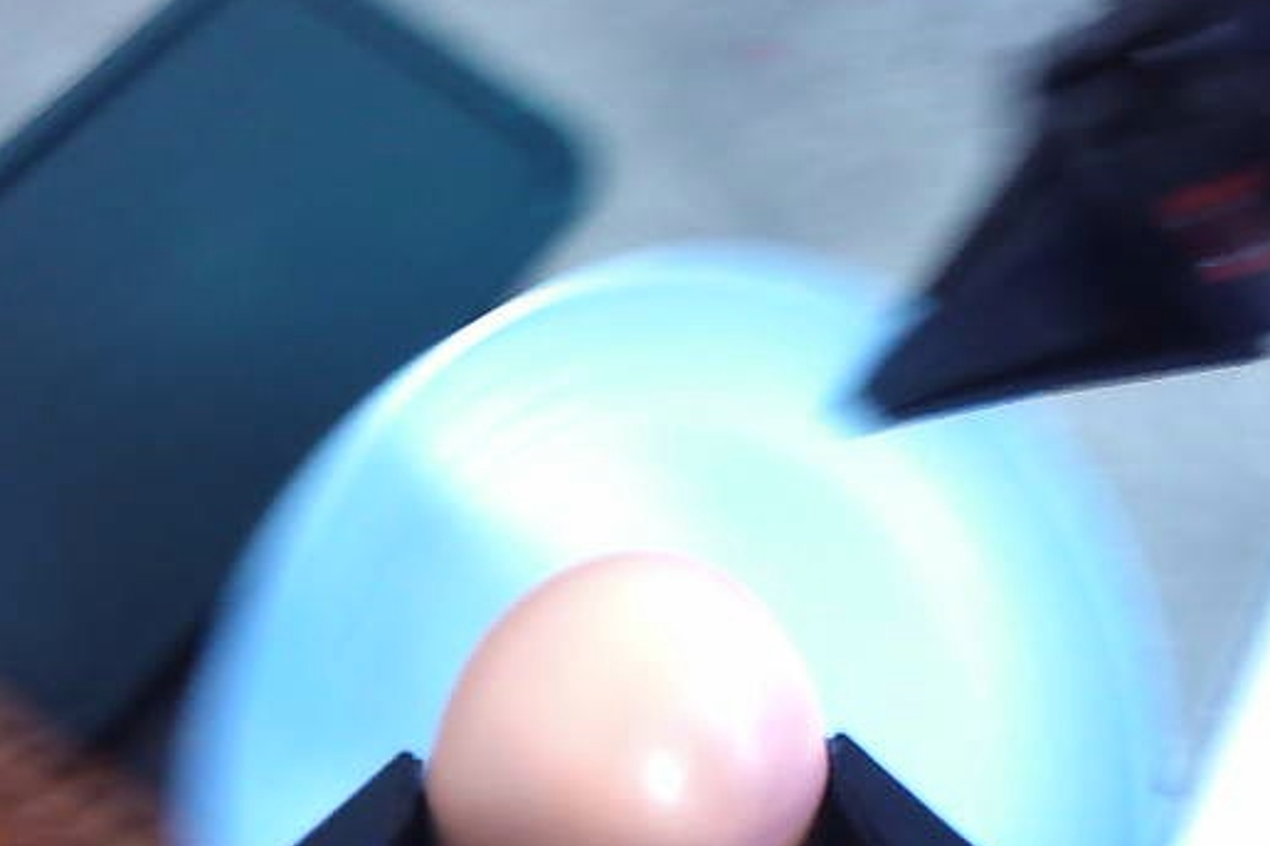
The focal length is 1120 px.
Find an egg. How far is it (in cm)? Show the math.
Position in the image: (627, 763)
Edge pixels: (432, 817), (815, 817)
Size in the image = 815 - 432 = 383 px
Physical size ≈ 3.4 cm
Depth = focal length × physical size / size in the image = 1120 × 3.4 / 383 = 9.9 cm
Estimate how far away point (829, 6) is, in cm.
43.5
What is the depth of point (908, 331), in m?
0.235
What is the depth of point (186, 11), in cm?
39.8
